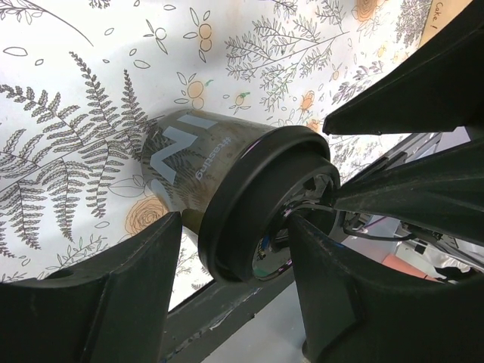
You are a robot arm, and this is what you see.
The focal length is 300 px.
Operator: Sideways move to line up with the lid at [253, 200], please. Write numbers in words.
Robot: Right: nine millimetres.
